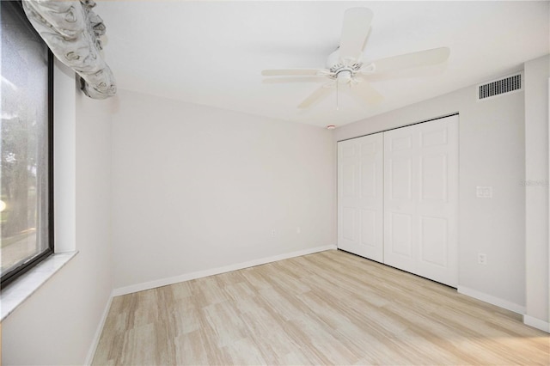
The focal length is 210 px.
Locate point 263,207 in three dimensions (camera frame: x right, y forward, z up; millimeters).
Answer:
(-194, 3547, -409)

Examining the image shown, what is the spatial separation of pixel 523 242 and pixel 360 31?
264 cm

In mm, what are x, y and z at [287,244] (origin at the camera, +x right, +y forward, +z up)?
(222, 3785, -1094)

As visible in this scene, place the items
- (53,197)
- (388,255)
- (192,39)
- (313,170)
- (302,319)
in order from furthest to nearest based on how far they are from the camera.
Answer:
1. (313,170)
2. (388,255)
3. (302,319)
4. (192,39)
5. (53,197)

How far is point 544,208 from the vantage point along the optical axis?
1.88 meters

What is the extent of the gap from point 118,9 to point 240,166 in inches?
86.2

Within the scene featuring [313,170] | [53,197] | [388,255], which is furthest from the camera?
[313,170]

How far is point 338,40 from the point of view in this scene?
1666mm

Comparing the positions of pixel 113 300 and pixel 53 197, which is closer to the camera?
pixel 53 197

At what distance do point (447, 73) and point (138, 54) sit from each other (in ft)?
9.76

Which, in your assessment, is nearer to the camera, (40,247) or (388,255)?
(40,247)

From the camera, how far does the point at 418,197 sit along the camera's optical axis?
9.79 ft

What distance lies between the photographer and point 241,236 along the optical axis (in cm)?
333

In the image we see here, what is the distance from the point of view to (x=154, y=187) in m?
2.70

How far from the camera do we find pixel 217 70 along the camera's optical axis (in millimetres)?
2117

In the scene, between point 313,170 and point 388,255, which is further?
point 313,170

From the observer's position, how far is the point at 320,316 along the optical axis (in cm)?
210

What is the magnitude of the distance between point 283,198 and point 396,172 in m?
1.84

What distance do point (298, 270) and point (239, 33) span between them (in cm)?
301

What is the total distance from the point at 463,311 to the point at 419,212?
1211 millimetres

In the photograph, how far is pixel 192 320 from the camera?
6.68 feet

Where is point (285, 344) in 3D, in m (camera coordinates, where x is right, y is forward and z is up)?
(0.09, 1.74, -1.32)

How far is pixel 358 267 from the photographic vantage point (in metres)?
3.30
